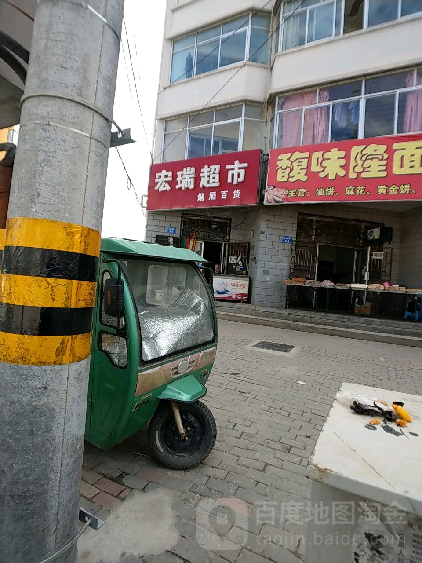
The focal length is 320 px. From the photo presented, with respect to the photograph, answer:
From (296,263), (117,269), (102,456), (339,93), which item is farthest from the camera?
(296,263)

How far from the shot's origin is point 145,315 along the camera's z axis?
2.76 metres

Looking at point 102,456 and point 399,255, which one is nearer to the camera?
point 102,456

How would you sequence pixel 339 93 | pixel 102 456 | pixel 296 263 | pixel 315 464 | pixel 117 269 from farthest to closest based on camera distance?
1. pixel 296 263
2. pixel 339 93
3. pixel 102 456
4. pixel 117 269
5. pixel 315 464

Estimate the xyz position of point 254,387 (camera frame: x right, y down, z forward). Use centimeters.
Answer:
(67, 163, 498)

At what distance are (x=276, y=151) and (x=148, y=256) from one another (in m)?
10.2

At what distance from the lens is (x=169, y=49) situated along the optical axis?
14805 millimetres

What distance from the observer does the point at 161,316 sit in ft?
9.54

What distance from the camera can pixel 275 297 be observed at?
40.9ft

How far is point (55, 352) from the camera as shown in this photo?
55.1 inches

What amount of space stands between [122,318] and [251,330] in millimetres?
7851

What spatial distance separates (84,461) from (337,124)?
12.4 meters

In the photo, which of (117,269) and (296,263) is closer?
(117,269)

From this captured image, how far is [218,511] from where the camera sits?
2361 mm

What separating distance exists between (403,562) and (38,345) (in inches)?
64.2

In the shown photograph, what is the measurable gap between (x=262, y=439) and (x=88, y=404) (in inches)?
73.3

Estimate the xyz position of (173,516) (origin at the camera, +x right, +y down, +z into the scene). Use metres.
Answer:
(-0.26, 1.66, 2.29)

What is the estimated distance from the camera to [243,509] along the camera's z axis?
2406 mm

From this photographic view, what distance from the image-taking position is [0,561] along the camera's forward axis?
1414 mm

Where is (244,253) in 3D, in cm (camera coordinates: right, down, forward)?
(147, -124, 1413)

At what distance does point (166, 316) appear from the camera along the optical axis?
9.71 feet

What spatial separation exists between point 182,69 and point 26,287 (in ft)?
52.9

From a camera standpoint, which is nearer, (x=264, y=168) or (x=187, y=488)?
(x=187, y=488)
